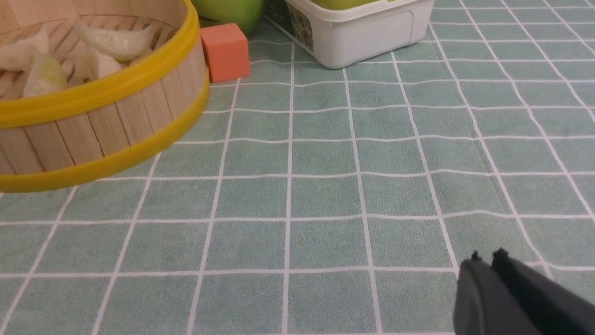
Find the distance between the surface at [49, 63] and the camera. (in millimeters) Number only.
345

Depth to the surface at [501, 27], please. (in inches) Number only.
18.8

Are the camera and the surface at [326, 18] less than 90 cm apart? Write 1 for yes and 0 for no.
1

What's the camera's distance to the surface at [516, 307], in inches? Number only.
3.5

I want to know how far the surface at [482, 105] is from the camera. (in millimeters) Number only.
374

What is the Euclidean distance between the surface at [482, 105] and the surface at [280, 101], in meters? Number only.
0.165

